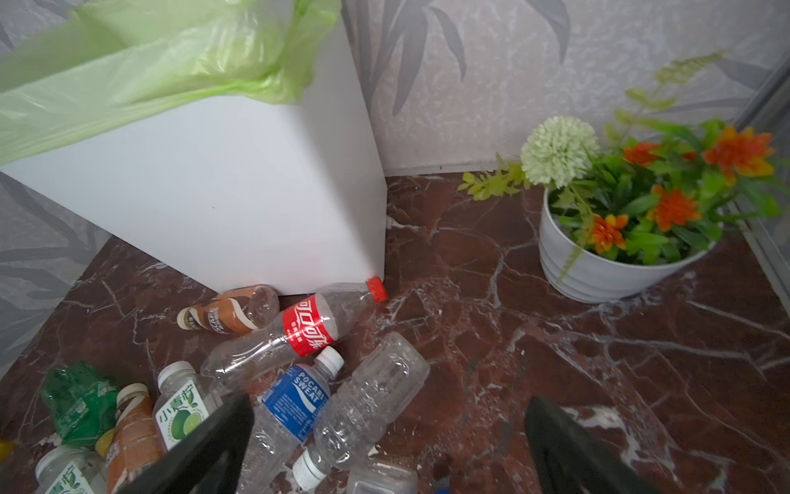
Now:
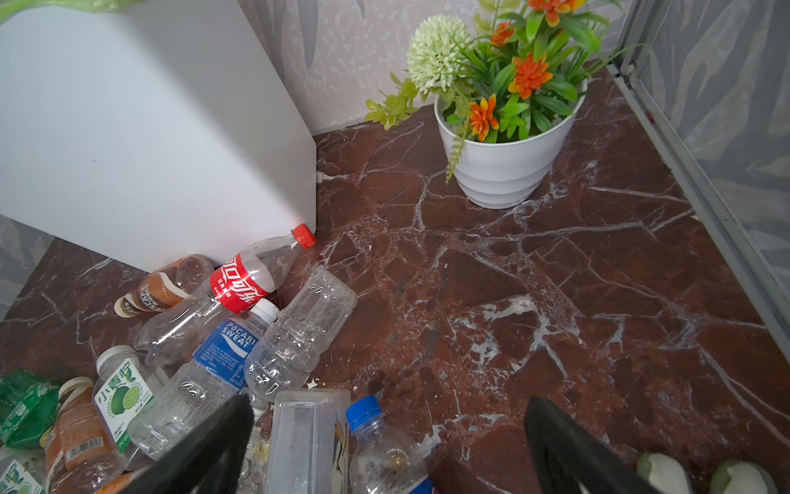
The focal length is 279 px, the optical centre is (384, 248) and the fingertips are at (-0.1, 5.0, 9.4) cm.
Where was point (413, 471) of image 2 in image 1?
out of view
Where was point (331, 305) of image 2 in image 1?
[409, 379]
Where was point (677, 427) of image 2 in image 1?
out of view
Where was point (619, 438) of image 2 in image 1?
out of view
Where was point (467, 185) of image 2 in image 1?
[559, 277]
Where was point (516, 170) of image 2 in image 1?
[627, 285]
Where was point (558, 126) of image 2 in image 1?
[689, 259]
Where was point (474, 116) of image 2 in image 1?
[597, 229]
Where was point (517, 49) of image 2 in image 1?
[662, 179]
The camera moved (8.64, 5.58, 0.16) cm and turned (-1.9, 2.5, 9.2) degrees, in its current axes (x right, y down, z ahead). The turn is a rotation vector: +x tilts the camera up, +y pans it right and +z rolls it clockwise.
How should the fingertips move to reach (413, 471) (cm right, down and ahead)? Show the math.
Same point in image 1: out of view, so can't triangulate
Estimated depth ≈ 24.7 cm
Right of the camera ≈ 2.6 cm
Down from the camera ≈ 18.4 cm
From the fingertips = (right, down, depth) - fingertips = (2.6, 18.4, 24.7) - (-0.1, 5.0, 9.4) = (2.7, 13.4, 15.3) cm
Between the fingers? no
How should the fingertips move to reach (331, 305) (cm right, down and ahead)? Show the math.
Same point in image 1: (409, 379)
Lens distortion: small
Without the rotation = (409, 379) rotated by (1.9, -2.5, -9.2) degrees = (416, 363)
Disparity in x = 416 - 331 = 85 px
Pixels from centre = 416 - 384 = 32 px
Depth = (focal length · move right - pixels from centre · move ahead) / disparity = (279 · 8.64 - 32 · 0.16) / 85 = (2410.56 - 5.12) / 85 = 2405.44 / 85 = 28.3 cm
Right of the camera ≈ -5.4 cm
Down from the camera ≈ 5.4 cm
From the fingertips = (right, down, depth) - fingertips = (-5.4, 5.4, 28.3) - (-0.1, 5.0, 9.4) = (-5.3, 0.4, 18.9) cm
Between the fingers? no
